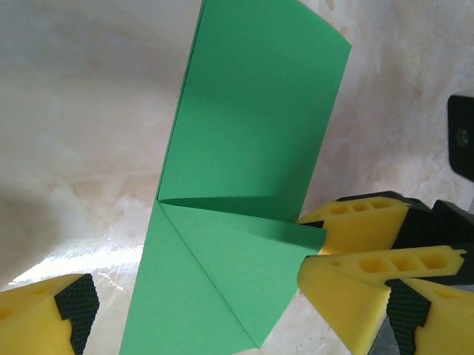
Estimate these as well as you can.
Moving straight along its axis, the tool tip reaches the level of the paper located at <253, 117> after 74 millimeters.
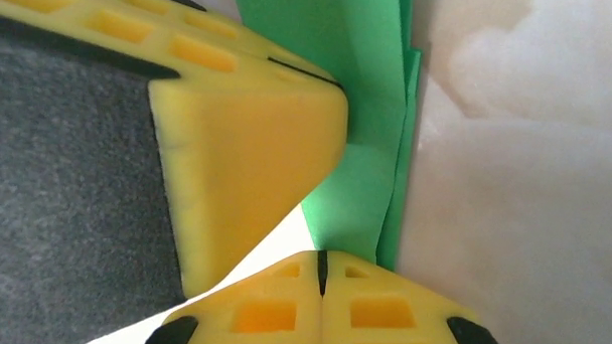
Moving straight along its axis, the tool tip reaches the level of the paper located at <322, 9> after 9 millimeters.
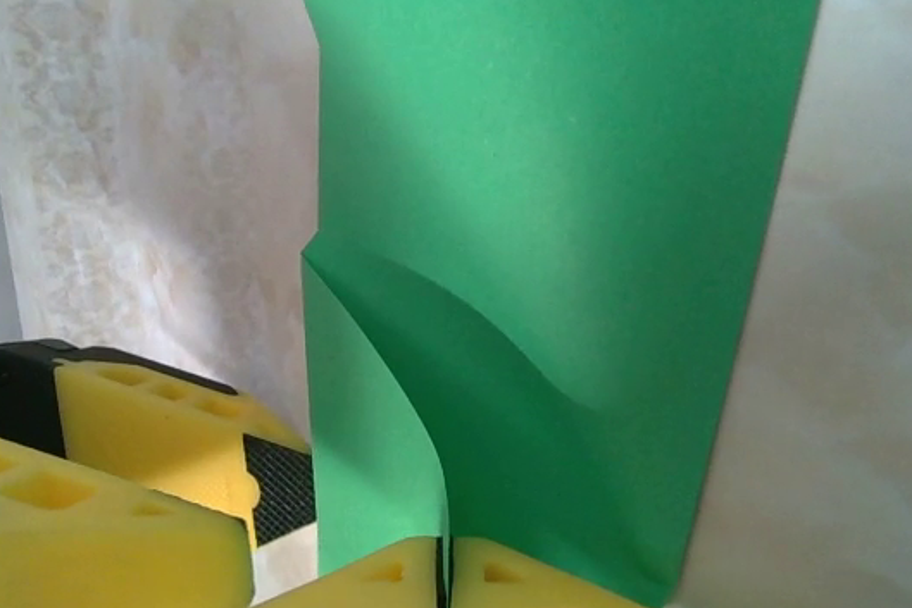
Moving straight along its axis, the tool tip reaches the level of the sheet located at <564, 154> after 25 millimeters.
